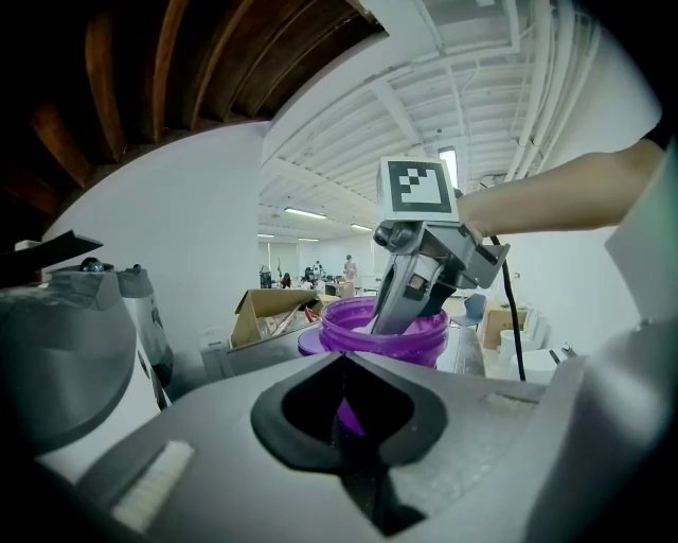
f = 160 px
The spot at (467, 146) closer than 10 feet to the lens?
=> Yes.
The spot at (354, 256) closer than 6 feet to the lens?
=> No.
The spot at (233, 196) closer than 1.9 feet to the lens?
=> No.
